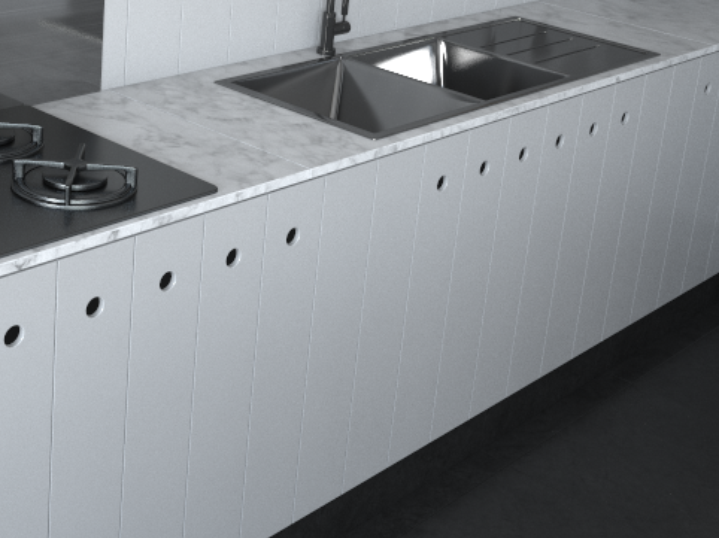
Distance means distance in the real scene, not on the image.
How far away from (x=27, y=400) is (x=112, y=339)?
171 millimetres

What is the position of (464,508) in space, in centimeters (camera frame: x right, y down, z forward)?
(23, 53, 305)

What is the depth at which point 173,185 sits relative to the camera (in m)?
2.22

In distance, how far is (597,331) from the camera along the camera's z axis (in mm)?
3572

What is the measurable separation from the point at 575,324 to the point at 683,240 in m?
0.58

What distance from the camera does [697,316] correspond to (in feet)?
13.5

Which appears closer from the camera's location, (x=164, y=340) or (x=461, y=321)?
(x=164, y=340)

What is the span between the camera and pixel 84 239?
6.58 ft

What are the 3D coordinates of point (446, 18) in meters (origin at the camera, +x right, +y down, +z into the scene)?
(0.24, -0.68, 3.55)

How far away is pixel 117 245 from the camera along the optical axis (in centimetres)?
206

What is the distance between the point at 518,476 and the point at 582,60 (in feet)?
3.35

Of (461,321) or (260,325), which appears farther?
(461,321)

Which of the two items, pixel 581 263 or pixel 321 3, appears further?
pixel 581 263

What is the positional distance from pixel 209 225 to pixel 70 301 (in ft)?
0.97

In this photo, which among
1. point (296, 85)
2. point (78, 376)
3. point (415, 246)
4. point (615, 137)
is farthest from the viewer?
point (615, 137)

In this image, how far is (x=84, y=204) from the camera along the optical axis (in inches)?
82.4

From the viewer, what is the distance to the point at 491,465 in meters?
3.22

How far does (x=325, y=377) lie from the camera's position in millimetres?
2645

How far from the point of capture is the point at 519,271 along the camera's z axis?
10.3 ft

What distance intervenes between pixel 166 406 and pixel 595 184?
1.42 metres

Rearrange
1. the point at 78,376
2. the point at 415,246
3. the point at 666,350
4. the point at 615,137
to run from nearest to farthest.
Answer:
1. the point at 78,376
2. the point at 415,246
3. the point at 615,137
4. the point at 666,350

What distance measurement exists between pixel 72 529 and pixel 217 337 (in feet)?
1.30

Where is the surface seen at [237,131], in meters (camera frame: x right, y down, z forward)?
(-0.24, -0.26, 2.53)
